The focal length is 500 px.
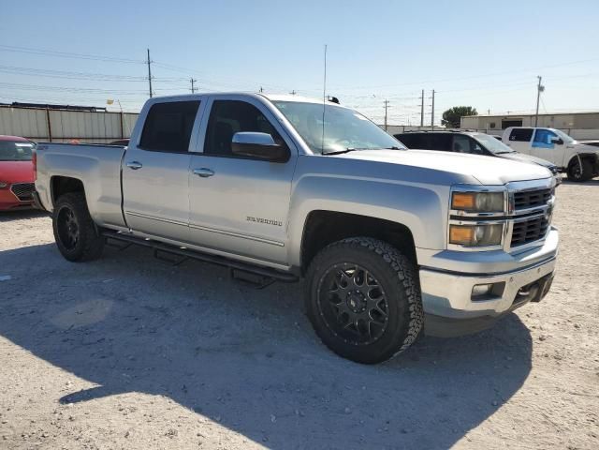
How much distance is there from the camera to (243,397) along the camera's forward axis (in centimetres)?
314

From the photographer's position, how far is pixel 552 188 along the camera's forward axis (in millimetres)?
3803

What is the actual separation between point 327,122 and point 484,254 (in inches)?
76.8

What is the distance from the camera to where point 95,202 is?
18.5 feet

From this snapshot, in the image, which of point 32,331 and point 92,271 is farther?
point 92,271

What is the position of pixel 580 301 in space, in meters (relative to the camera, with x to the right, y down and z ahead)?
(2.77, 0.75, 4.91)

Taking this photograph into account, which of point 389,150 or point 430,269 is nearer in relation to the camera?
point 430,269

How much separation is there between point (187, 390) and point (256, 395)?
1.48 ft

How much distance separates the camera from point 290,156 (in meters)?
3.87

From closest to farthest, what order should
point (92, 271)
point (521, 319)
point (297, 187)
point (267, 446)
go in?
point (267, 446) < point (297, 187) < point (521, 319) < point (92, 271)

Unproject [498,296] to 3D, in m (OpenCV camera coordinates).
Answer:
(1.27, 0.46, 3.19)

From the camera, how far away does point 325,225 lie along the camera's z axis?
3973 mm

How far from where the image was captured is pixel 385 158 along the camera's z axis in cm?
362

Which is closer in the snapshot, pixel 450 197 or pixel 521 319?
pixel 450 197

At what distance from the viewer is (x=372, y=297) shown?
3.52 meters

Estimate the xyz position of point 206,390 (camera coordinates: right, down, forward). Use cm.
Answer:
(-60, 107, 321)

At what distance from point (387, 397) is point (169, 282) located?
120 inches

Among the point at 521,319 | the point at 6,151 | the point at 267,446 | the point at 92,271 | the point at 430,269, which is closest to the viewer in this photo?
the point at 267,446

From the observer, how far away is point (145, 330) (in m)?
4.15

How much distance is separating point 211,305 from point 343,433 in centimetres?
229

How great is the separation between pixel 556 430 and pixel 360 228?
72.5 inches

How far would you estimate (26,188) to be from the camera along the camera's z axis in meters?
9.37

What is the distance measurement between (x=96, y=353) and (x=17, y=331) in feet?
2.98
